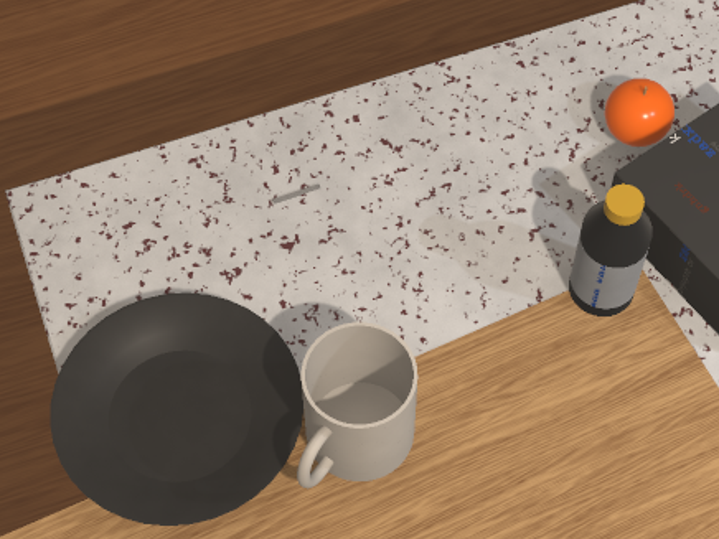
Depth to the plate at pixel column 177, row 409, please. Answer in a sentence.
Relative to the camera, the plate at pixel column 177, row 409 sits at a depth of 4.2 ft.
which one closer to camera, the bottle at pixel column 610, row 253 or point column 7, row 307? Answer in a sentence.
Of point column 7, row 307 and the bottle at pixel column 610, row 253, the one nearer the lens is the bottle at pixel column 610, row 253.
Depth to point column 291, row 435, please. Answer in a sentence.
The depth of point column 291, row 435 is 4.1 ft.
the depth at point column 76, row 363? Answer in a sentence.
Seen from the camera, point column 76, row 363 lies at a depth of 4.2 ft.
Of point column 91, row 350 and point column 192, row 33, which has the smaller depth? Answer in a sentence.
When point column 91, row 350 and point column 192, row 33 are compared by distance to the camera, the closer is point column 91, row 350.
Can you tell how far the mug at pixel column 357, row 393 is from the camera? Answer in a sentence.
From the look of it, the mug at pixel column 357, row 393 is 4.2 ft from the camera.
